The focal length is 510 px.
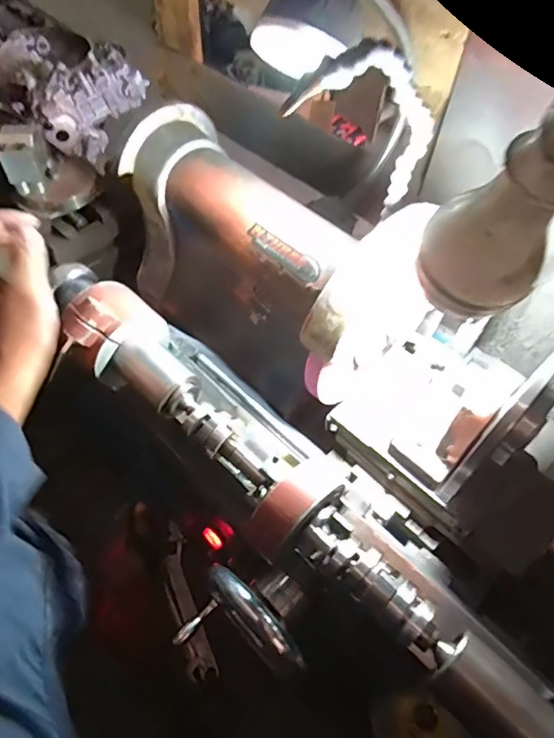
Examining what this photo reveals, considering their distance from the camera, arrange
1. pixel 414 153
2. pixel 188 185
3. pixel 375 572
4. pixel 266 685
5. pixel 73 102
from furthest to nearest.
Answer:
pixel 73 102, pixel 266 685, pixel 188 185, pixel 414 153, pixel 375 572

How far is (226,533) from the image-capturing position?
2.130ft

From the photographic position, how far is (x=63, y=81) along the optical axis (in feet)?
5.43

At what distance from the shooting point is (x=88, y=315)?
1.434 ft

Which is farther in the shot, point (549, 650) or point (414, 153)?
point (549, 650)

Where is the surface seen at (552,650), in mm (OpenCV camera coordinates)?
(426, 435, 783)

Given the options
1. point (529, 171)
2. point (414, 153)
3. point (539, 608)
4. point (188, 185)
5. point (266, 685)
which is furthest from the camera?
point (539, 608)

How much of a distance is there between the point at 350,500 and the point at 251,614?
0.459 ft

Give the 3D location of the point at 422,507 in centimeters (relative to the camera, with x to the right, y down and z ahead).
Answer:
(14.9, 14.2, 52.0)

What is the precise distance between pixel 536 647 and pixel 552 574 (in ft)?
0.37

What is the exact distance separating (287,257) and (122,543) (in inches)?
26.51

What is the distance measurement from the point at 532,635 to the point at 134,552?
2.241 feet

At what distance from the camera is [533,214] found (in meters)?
0.26

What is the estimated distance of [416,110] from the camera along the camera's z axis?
38.1cm

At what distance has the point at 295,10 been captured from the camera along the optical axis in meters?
0.39

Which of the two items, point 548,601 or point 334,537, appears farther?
point 548,601

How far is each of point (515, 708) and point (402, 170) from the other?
0.40 metres

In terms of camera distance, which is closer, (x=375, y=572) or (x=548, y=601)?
(x=375, y=572)

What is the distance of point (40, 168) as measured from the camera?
2.146 feet

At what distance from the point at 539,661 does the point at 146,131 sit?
0.94 metres

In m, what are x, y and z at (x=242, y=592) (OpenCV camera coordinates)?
(-0.032, 0.204, 0.463)

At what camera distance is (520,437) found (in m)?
0.40

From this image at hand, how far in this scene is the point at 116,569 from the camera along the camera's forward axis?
0.92 m
